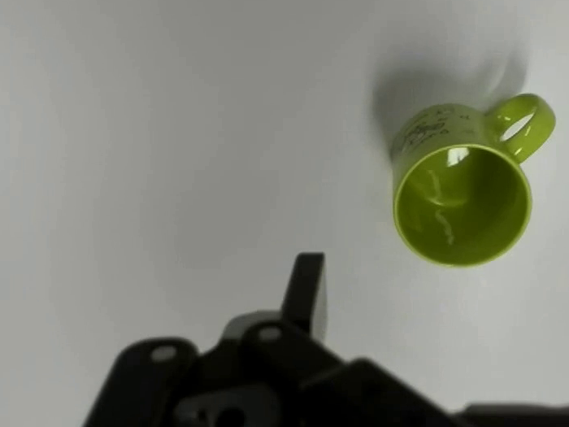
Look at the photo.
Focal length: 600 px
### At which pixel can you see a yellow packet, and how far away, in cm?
The camera can't see the yellow packet from here.

